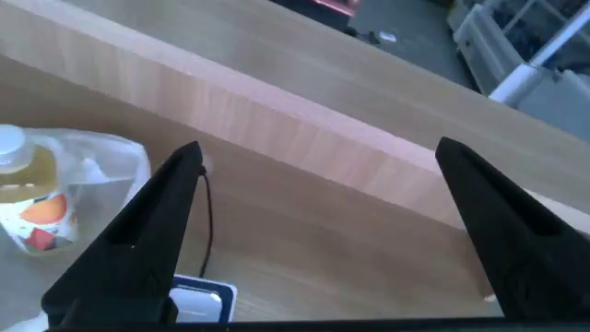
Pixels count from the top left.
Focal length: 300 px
The distance between the lens and the bottle at (22, 188) is 11.1 inches.
A string stretched from the bottle at (22, 188) to point (281, 290) would measure 12.8 inches.
Point (298, 136) lies at roughly 21.0 inches from the camera.
Point (281, 290) has a depth from the camera of 17.1 inches.
The z-distance from the camera to point (358, 172) is 22.1 inches.
From where the picture was taken, point (87, 185) is about 16.8 inches away.
Along the camera's viewing axis, point (19, 183) is 11.0 inches out.
Straight-line distance, point (416, 279) to point (87, 185): 21.2 inches.
